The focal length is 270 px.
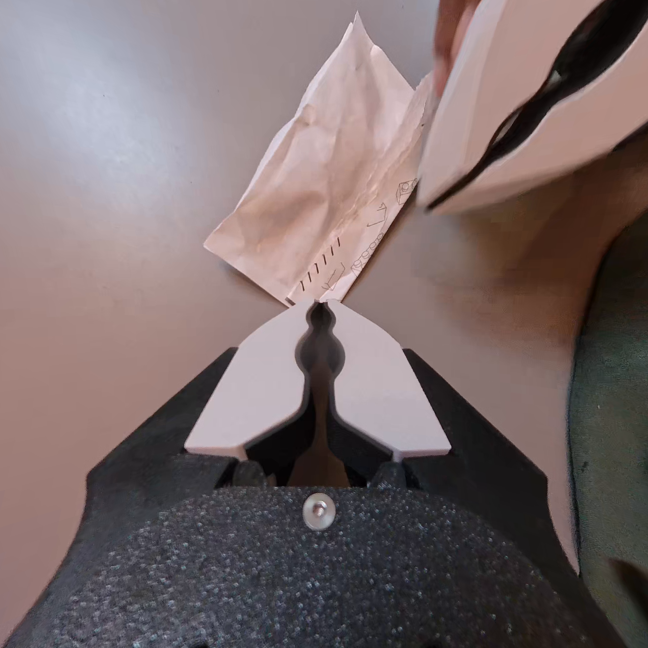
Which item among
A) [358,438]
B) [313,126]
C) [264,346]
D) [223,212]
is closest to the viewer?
[358,438]

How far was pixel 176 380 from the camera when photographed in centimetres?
12.9

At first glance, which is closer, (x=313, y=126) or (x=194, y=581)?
(x=194, y=581)

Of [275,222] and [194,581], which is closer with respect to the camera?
[194,581]

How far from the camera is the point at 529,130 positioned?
3.46 inches

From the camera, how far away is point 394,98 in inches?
5.76

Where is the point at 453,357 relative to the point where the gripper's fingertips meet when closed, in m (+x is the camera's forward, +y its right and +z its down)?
(0.016, 0.077, 0.029)

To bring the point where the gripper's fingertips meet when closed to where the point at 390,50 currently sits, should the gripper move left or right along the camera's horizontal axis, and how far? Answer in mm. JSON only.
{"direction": "right", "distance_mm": 42}

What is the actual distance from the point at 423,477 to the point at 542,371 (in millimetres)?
161

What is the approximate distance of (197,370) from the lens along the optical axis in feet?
0.430

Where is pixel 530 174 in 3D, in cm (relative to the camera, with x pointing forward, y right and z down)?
(9.3, 7.1, -5.1)

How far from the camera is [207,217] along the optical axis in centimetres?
13.8

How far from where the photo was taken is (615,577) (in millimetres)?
150

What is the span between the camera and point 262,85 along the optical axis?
0.487 feet

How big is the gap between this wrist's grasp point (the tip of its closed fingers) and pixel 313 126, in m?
0.081

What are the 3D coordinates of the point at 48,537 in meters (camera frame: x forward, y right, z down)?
(0.114, -0.116, 0.090)

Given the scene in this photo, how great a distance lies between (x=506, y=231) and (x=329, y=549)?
0.198m

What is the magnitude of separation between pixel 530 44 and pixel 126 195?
162 mm

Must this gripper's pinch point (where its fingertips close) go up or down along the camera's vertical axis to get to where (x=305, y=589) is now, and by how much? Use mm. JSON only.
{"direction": "down", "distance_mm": 49}

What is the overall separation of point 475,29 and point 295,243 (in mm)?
92

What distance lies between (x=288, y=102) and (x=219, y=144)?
0.151 feet

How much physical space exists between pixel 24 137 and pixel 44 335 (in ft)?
0.299

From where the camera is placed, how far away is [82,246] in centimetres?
12.5

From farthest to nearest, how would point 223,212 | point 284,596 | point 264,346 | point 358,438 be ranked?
point 223,212
point 264,346
point 358,438
point 284,596

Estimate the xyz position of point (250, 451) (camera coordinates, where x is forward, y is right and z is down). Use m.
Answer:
(0.063, -0.017, 0.029)

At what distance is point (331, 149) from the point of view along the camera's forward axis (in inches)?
4.87

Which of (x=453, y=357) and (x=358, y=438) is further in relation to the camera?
(x=453, y=357)
